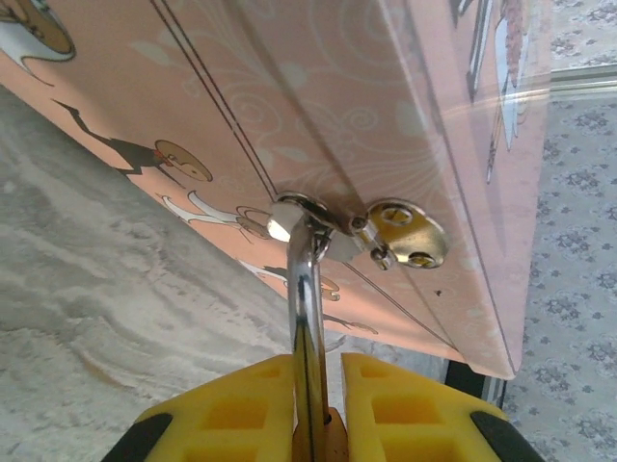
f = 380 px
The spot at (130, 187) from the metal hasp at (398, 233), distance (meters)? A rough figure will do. My estimate is 0.08 meters.
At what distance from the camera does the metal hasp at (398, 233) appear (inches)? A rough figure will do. About 3 inches from the camera.
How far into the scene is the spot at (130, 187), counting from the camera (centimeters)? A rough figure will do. It's 11 centimeters away.
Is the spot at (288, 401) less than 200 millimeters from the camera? yes
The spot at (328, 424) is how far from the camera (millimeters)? It's roughly 73 millimeters from the lens.
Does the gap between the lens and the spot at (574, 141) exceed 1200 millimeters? no
